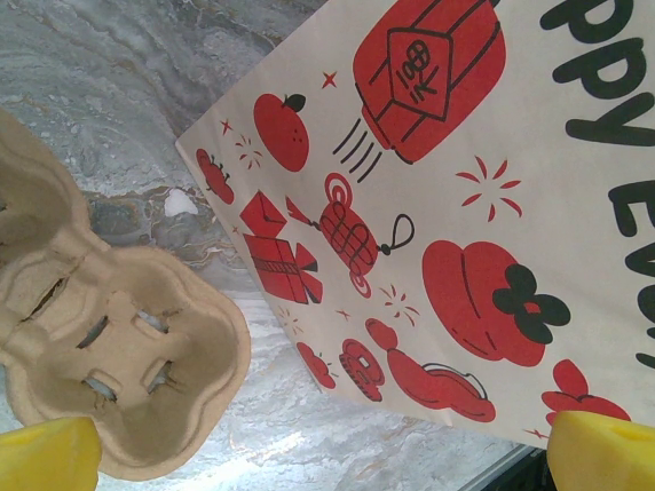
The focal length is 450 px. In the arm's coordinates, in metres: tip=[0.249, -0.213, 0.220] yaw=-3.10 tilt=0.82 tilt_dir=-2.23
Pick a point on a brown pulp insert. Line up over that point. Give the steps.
Brown pulp insert: at (104, 333)
Where the gripper would land: (121, 373)
Error right in the picture ≈ -0.011 m
Error up in the picture ≈ 0.022 m
Picture right, in the arm's axes = (cos(yaw), sin(yaw)) = (cos(-3.10), sin(-3.10)) = (-0.999, -0.042)
Picture up, in the arm's axes = (-sin(yaw), cos(yaw)) = (0.042, -0.999)
Move = error right × picture right + error up × picture up = -0.011 × (-0.999, -0.042) + 0.022 × (0.042, -0.999) = (0.012, -0.022) m
Target = tip + move = (0.249, -0.213) + (0.012, -0.022) = (0.261, -0.235) m
Length of the move = √(0.012² + (-0.022)²) = 0.025 m
Lined up already (within 0.02 m)? 0.025 ≥ 0.02, so no
